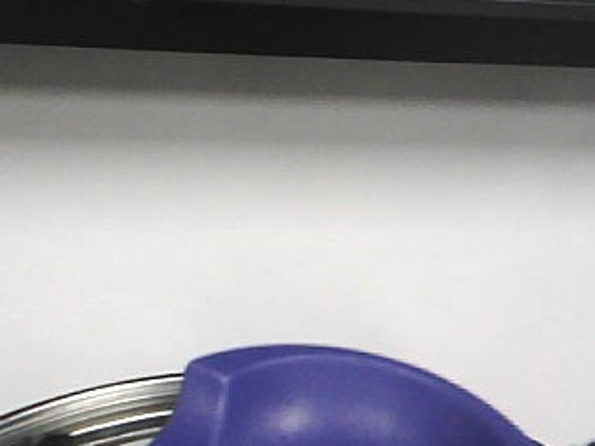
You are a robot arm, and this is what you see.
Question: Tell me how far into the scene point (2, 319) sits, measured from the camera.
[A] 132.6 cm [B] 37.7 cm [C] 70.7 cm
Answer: [B]

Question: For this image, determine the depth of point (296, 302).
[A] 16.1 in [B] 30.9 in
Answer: [A]

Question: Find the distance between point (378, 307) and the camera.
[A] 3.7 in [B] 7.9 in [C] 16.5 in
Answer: [C]

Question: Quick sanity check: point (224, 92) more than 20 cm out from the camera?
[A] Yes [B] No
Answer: [A]

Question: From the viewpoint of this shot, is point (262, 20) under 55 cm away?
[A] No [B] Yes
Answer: [B]

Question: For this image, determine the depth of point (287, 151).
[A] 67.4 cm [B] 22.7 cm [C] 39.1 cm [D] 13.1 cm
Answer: [C]

